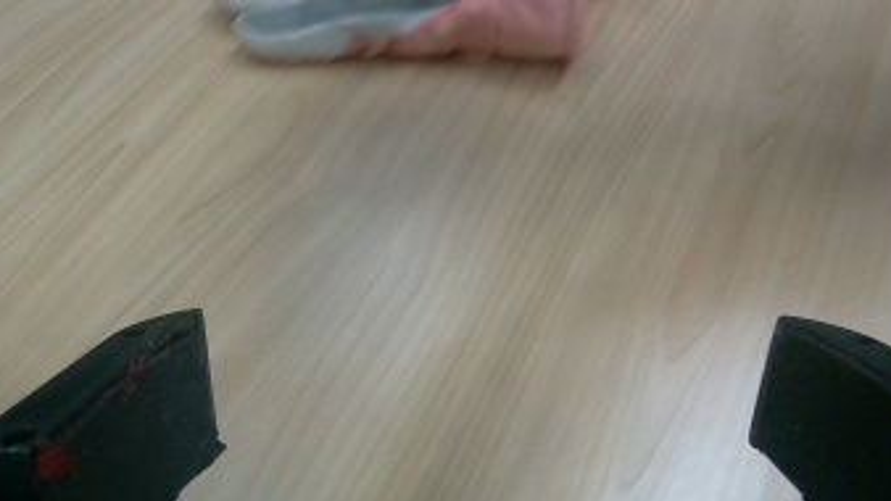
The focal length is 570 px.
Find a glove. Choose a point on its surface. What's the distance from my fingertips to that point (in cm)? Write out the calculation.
Where the fingertips would meet: at (481, 349), depth ≈ 11.2 cm
Glove: at (288, 30), depth ≈ 29.5 cm
Forward = object depth - fingertip depth = 29.5 - 11.2 = 18.3 cm
Right of the fingertips ≈ -8.3 cm
Down from the fingertips ≈ -15.5 cm
Straight-line distance = √(forward² + right² + down²) = √(18.3² + (-8.3)² + (-15.5)²) = 25.4 cm
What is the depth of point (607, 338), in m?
0.239
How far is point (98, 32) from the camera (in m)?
0.328
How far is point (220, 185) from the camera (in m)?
0.276
